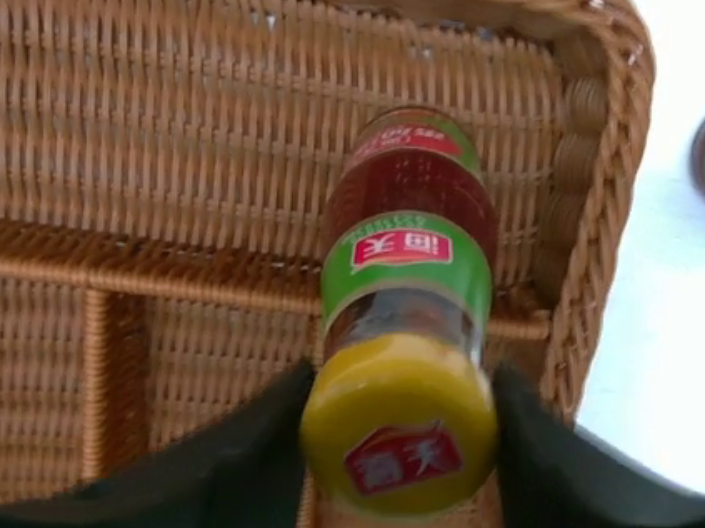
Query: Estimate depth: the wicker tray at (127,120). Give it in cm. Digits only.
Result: 26.3
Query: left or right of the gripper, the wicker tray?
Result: left
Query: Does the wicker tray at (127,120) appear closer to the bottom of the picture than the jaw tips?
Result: no
